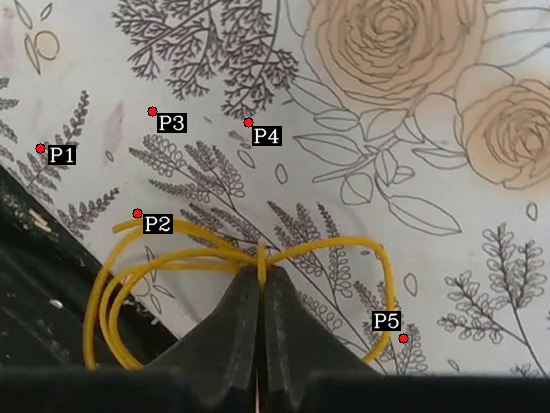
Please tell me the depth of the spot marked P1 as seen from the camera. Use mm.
154 millimeters
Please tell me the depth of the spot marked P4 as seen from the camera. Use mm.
142 millimeters
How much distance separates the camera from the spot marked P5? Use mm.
157 millimeters
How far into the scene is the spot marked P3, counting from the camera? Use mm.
145 millimeters
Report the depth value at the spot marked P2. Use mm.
157 millimeters
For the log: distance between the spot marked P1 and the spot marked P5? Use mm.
119 millimeters
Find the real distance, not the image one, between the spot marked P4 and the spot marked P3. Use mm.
26 millimeters
